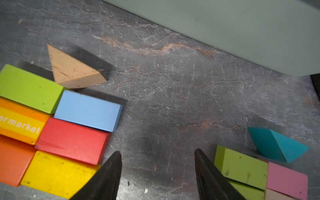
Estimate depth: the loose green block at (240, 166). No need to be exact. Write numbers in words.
five inches
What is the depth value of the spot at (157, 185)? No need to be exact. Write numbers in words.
five inches
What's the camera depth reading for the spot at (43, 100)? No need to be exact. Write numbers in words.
four inches
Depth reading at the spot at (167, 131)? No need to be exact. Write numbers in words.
six inches
